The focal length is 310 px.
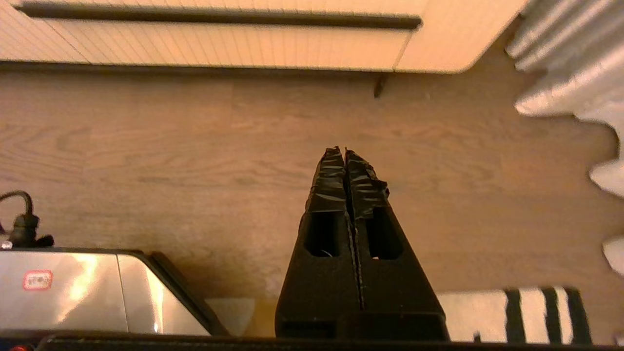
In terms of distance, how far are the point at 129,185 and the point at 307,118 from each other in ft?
1.382

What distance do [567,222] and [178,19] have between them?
856mm

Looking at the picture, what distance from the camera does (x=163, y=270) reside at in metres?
0.417

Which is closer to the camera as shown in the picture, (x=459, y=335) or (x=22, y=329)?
(x=22, y=329)

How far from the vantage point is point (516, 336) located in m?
0.610

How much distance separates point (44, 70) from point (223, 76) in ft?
1.396

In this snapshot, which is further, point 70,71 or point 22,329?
point 70,71

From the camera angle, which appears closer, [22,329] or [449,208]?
[22,329]

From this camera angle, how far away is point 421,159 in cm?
70.9

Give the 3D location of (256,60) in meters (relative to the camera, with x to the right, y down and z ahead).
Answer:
(-0.110, -0.225, 0.609)

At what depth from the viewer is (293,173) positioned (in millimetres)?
697

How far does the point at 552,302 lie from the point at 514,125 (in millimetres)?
393

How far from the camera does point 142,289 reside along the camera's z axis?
397 mm

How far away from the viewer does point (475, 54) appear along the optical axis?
0.574 m

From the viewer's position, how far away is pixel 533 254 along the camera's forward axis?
654mm

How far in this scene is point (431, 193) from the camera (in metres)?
0.688

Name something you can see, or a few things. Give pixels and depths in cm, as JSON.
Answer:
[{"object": "pale curtain", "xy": [570, 63], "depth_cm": 67.2}]

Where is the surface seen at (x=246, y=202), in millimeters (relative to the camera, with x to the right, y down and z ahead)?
(-143, 55, 678)
